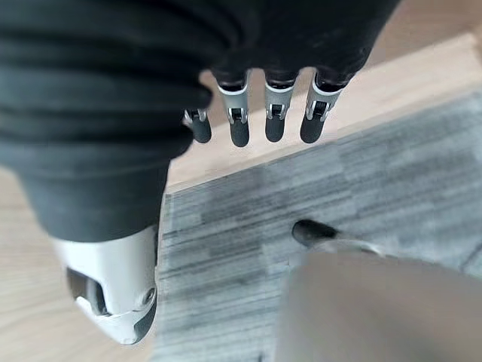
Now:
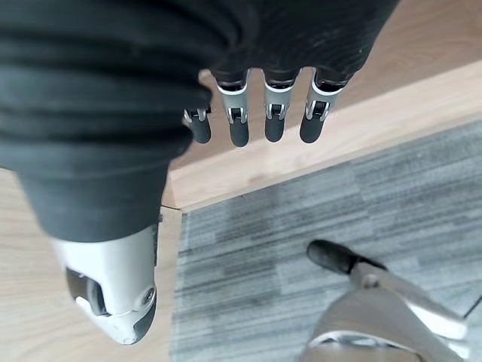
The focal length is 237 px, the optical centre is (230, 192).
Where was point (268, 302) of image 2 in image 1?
[254, 281]
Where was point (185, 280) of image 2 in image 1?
[170, 262]
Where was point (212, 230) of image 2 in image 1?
[197, 211]
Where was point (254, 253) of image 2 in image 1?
[240, 234]
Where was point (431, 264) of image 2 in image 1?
[410, 240]
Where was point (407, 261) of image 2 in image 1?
[388, 239]
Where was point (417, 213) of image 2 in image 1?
[398, 191]
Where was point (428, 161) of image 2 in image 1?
[408, 139]
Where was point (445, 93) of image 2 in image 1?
[427, 72]
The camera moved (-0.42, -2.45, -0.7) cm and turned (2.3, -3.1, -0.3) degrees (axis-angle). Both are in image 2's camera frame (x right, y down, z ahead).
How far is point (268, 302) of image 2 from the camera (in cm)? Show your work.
In image 1: (254, 281)
Lens distortion: small
Corrected for the turn = (254, 281) rotated by (-2.3, 3.1, 0.3) degrees = (267, 293)
Shift in y = 293 - 302 = -9 px, too small to triangulate
Estimated depth ≈ 59.9 cm
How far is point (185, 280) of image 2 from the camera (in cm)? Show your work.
In image 1: (170, 262)
Lens distortion: small
Corrected for the turn = (170, 262) rotated by (-2.3, 3.1, 0.3) degrees = (182, 271)
Shift in y = 271 - 280 = -9 px, too small to triangulate
Estimated depth ≈ 66.8 cm
